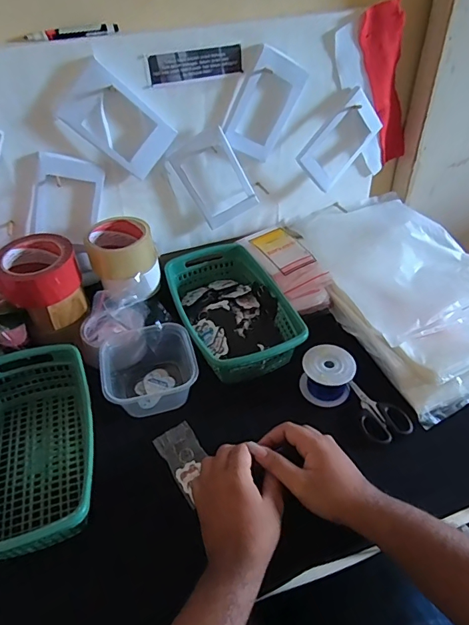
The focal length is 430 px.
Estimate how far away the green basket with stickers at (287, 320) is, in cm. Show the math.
Endpoints: (196, 249), (275, 370)
Physical size: about 21.8 cm
Size in the image = sqrt((275 - 196)^2 + (370 - 249)^2) = 145 px
Distance = focal length * physical size / size in the image = 430 * 21.8 / 145 = 64.6 cm
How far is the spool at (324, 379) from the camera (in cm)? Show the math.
Endpoints: (327, 344), (327, 407)
Physical size: about 8.4 cm
Size in the image = 407 - 344 = 63 px
Distance = focal length * physical size / size in the image = 430 * 8.4 / 63 = 57.3 cm
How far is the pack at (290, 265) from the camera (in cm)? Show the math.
Endpoints: (260, 231), (325, 309)
Physical size: about 16.7 cm
Size in the image = sqrt((325 - 260)^2 + (309 - 231)^2) = 102 px
Distance = focal length * physical size / size in the image = 430 * 16.7 / 102 = 70.4 cm
